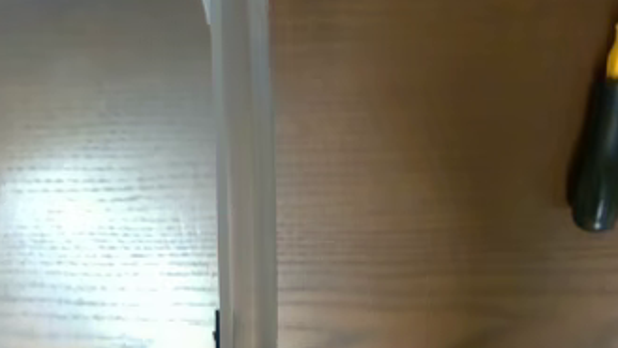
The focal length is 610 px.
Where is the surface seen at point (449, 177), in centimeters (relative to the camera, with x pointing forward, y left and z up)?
(30.0, -6.6, -0.2)

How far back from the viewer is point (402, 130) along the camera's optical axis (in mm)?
285

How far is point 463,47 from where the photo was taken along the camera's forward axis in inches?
10.81

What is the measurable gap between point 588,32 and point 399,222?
119 millimetres

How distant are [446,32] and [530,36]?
0.129 feet

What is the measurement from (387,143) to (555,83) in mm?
80

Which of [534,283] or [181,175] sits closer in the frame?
[181,175]

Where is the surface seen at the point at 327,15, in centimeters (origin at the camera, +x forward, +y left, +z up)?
(25.6, -0.7, 6.6)

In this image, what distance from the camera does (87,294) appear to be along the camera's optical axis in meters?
0.28

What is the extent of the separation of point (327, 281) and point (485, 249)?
8.2cm

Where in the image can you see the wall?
(243, 125)

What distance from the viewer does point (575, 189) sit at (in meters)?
0.31

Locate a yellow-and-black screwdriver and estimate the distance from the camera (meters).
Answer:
(607, 125), 0.286 meters

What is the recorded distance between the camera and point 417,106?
281 mm

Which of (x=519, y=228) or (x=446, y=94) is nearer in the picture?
(x=446, y=94)

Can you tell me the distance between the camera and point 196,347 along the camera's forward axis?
1.017ft

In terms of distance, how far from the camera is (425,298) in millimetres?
327

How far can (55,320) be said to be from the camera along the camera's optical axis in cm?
28.7
